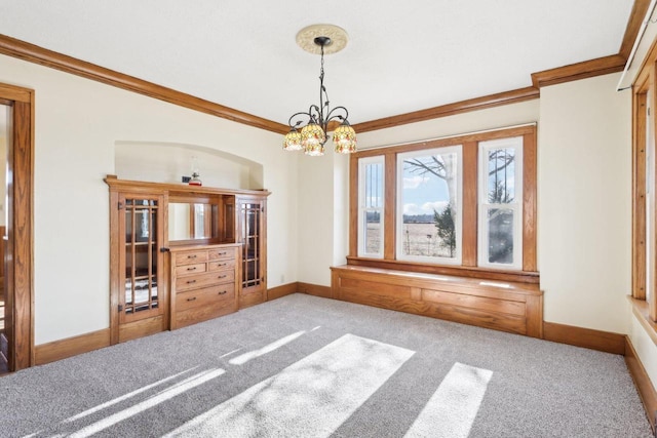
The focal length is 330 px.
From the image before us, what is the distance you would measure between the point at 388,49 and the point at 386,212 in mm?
2565

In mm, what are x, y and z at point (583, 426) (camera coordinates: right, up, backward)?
(1585, -1288, -2059)

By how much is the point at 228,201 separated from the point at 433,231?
2.93 meters

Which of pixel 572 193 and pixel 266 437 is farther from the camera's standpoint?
pixel 572 193

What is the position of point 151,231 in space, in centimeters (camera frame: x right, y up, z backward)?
(-197, -14, -369)

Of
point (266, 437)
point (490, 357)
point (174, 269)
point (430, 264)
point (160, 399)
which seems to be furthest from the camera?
point (430, 264)

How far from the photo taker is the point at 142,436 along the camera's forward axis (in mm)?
1960

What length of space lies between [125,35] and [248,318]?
323cm

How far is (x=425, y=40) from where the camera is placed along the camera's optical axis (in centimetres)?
272

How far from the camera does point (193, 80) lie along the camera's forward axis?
139 inches

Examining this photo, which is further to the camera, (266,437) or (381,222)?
(381,222)

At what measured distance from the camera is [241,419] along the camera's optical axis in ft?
6.99

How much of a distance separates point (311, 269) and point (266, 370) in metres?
2.77

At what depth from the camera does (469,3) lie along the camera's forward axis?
2.26 m

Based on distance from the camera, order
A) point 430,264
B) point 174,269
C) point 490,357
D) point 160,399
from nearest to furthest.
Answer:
point 160,399 → point 490,357 → point 174,269 → point 430,264

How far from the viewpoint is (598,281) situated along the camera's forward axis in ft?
10.5

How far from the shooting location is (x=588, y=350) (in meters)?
3.18

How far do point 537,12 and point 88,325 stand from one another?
464cm

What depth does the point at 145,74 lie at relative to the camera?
11.0 feet

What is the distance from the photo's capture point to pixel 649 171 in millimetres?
2619

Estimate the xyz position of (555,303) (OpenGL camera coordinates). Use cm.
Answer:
(235, -87, -343)

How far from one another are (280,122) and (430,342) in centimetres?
371

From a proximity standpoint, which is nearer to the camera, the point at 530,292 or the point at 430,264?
the point at 530,292
